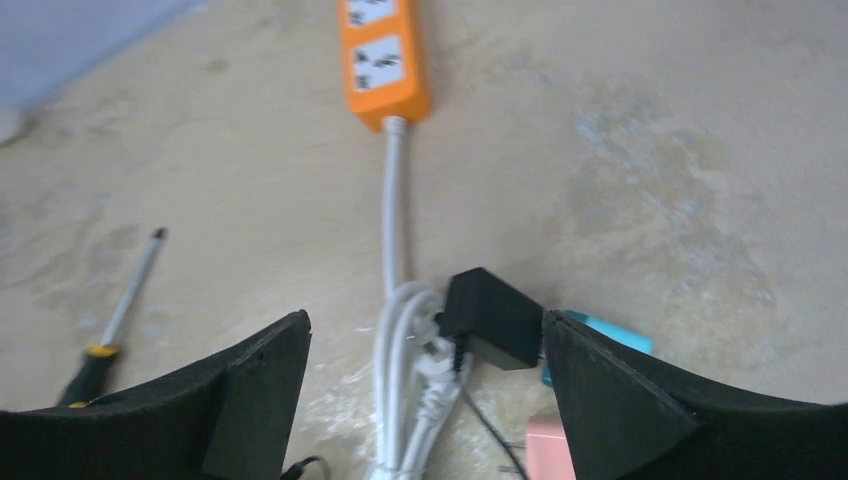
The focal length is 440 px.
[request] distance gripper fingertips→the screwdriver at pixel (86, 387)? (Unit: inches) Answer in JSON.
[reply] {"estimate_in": 12.4}
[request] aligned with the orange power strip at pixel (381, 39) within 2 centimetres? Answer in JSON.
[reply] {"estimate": false}
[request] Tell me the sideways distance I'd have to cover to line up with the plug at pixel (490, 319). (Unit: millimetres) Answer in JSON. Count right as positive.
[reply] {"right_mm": 29}
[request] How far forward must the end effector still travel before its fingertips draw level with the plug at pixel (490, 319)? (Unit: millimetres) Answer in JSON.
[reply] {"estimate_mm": 30}
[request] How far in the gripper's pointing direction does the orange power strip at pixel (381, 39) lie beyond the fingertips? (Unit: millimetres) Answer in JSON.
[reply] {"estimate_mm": 207}
